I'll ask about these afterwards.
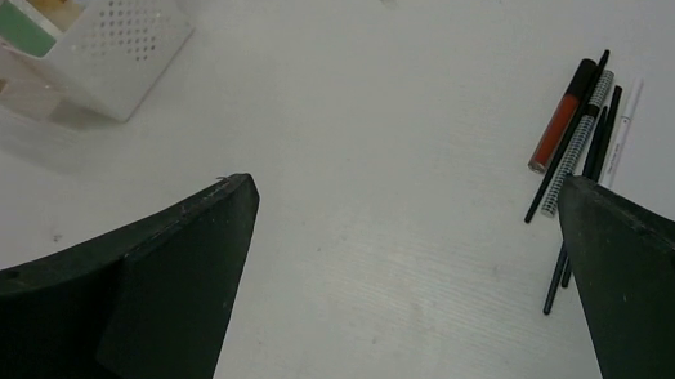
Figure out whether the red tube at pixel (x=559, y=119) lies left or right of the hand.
Right.

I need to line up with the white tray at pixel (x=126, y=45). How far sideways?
24.7 centimeters left.

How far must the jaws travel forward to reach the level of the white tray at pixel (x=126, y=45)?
Roughly 25.5 centimeters.

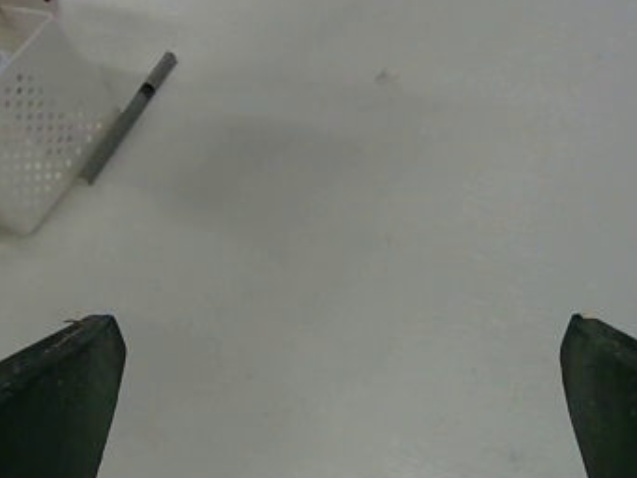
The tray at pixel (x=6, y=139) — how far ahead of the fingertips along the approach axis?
Roughly 27.3 centimeters.

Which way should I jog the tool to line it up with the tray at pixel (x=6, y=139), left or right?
Left.

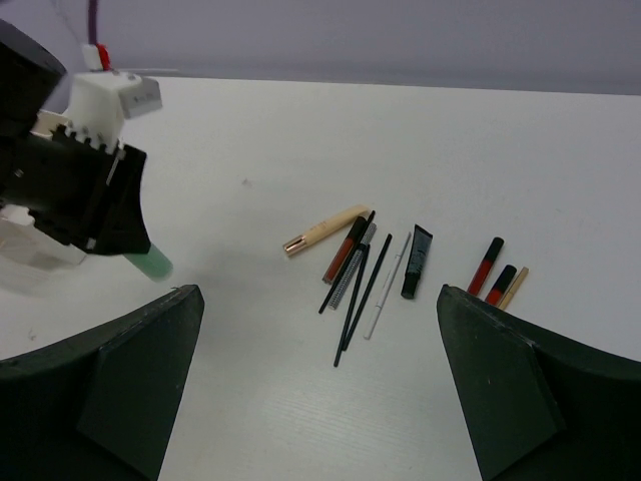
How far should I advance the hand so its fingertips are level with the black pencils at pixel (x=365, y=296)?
Roughly 17.3 centimeters.

